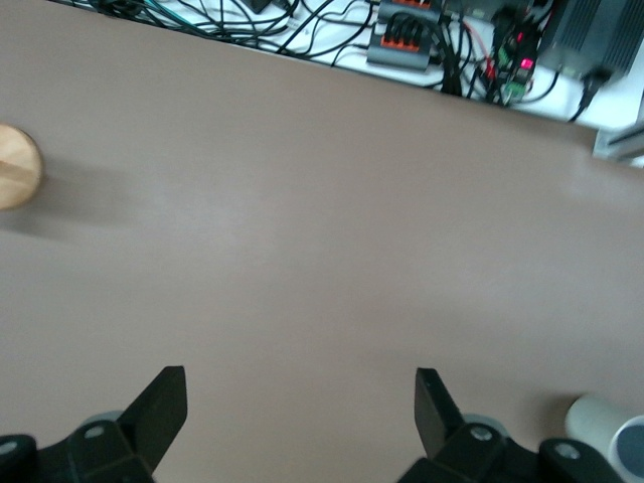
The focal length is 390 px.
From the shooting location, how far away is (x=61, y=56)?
59.6cm

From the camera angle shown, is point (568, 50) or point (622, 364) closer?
point (568, 50)

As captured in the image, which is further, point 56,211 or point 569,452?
point 56,211

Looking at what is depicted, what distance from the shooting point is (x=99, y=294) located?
1.925ft

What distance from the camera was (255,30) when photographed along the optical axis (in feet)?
1.96

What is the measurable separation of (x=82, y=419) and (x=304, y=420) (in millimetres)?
335

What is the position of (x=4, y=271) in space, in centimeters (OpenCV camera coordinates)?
(-48.7, 3.8, 58.7)

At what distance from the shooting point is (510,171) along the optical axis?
0.59 m

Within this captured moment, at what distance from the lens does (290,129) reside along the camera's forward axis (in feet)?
1.95

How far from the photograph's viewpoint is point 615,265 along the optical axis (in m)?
0.59

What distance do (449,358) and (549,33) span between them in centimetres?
49.2

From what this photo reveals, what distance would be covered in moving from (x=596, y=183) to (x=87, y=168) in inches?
30.73

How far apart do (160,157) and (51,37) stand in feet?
0.83

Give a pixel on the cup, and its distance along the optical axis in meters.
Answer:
[603,432], 0.505 meters

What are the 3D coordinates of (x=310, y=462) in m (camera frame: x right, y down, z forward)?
(-0.022, 0.325, 0.581)

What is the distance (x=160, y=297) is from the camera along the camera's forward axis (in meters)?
0.59

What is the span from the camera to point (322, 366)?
58.4 cm
